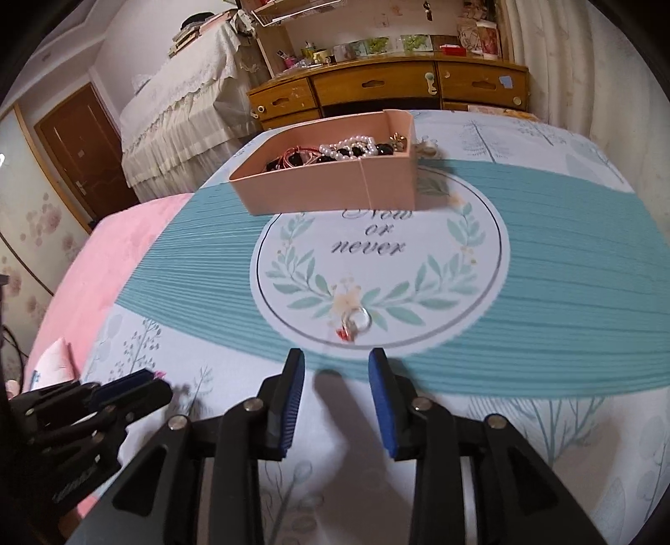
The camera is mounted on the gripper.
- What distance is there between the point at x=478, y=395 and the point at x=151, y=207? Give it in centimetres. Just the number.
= 112.9
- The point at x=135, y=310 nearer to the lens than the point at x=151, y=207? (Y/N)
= Y
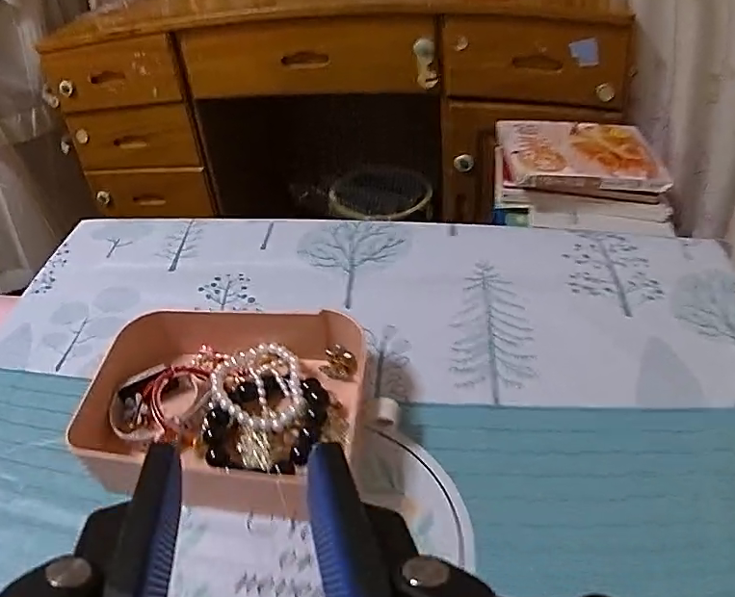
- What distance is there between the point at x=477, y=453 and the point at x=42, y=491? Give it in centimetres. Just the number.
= 28.9
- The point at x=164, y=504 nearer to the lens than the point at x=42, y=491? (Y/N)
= Y
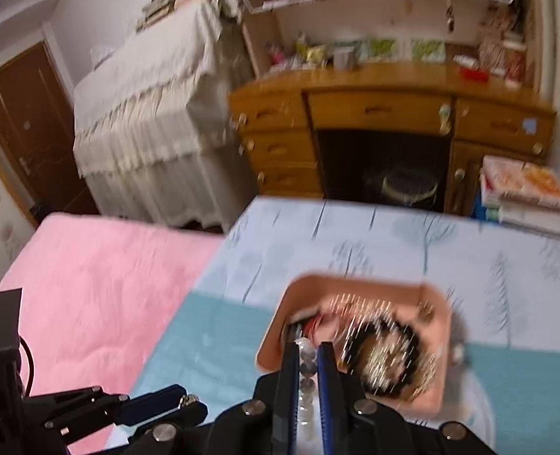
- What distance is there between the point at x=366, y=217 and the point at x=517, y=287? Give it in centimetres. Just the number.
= 24.7
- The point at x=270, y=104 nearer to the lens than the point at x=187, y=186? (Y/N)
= Y
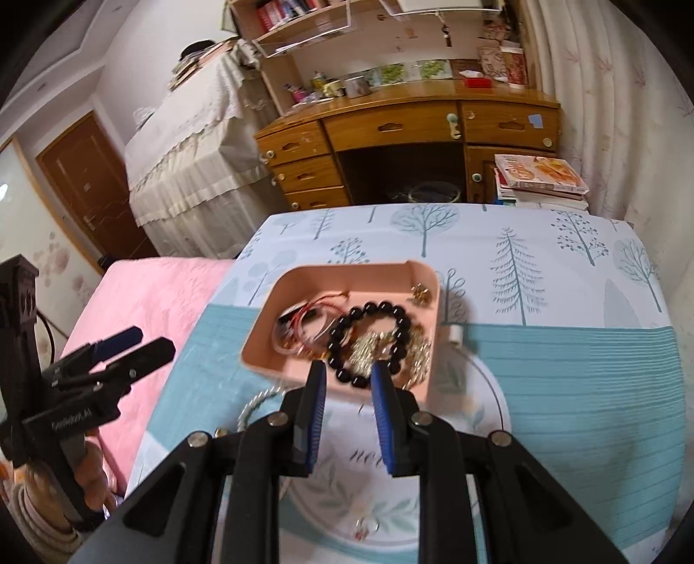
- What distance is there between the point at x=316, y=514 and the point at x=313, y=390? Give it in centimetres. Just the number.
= 16.4
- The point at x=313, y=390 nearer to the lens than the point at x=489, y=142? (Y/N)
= Y
